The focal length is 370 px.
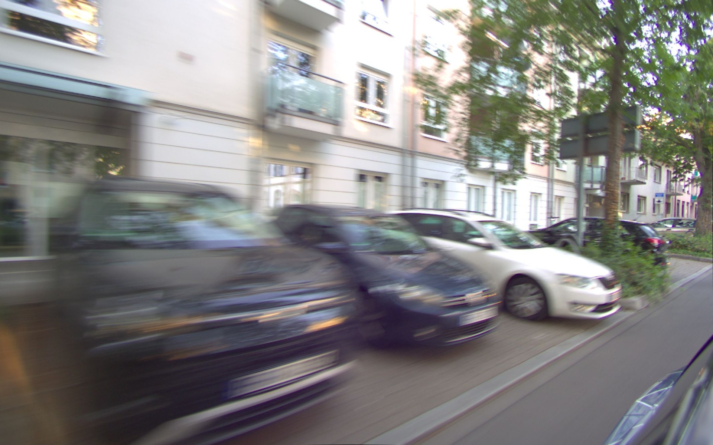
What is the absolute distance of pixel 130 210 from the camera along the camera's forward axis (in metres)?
3.80

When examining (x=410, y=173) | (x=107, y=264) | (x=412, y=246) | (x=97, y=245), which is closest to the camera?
(x=107, y=264)

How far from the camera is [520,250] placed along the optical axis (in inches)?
218

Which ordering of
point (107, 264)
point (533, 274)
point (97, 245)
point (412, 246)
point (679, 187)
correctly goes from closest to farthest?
point (107, 264), point (97, 245), point (412, 246), point (533, 274), point (679, 187)

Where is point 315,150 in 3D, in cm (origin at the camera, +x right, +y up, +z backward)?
(-98, 176, -995)

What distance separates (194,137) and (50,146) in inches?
178

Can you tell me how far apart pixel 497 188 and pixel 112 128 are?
13885 millimetres

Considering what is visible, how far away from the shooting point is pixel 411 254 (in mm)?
4490

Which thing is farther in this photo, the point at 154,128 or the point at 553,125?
the point at 553,125

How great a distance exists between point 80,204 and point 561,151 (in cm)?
1068

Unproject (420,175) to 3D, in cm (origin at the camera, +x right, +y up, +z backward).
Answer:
(240, 142, -1275)

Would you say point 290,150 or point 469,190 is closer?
point 290,150

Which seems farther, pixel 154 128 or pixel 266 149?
pixel 266 149

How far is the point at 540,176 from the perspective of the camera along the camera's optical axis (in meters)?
18.6

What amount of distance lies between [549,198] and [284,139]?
15.8 meters

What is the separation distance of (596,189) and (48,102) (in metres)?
25.9

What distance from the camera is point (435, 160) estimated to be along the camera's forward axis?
13.3 m

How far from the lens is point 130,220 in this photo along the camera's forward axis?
12.4 ft

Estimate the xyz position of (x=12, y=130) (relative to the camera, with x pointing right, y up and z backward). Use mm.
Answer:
(-6520, 1629, -7089)

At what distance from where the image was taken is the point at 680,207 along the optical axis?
40.8 m

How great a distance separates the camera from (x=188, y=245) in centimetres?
279

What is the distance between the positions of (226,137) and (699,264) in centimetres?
1540

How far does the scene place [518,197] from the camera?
56.9ft
